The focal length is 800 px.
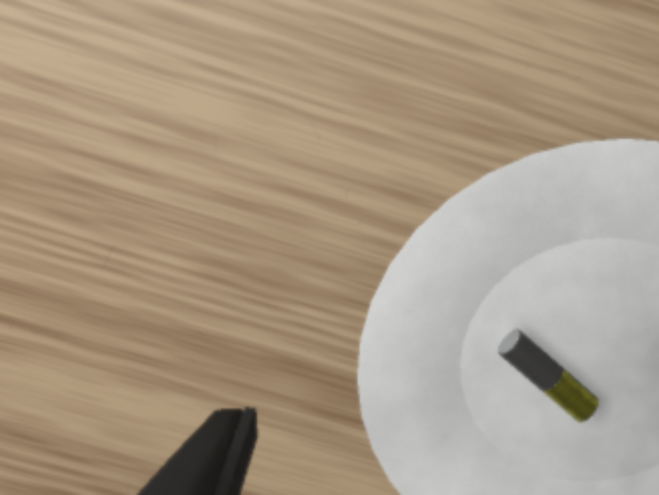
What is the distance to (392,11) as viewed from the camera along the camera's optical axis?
31.4cm

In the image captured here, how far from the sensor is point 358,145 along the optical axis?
336 millimetres

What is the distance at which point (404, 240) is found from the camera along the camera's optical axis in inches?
13.75

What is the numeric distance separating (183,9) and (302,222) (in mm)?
100

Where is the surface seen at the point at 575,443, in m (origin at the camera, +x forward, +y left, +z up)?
(0.375, -0.116, -0.092)

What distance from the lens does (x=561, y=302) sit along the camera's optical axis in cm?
34.9

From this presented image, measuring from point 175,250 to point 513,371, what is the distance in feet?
0.527

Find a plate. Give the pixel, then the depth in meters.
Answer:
[631, 320], 0.350 meters

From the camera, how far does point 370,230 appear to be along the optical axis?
1.144 feet

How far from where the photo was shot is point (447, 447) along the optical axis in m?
0.374

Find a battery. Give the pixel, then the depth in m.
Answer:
(549, 375), 0.347 m

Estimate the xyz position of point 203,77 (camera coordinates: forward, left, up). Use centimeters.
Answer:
(33.1, 5.1, 7.0)

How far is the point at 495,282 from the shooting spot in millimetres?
348

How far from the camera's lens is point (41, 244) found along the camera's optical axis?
1.193 ft
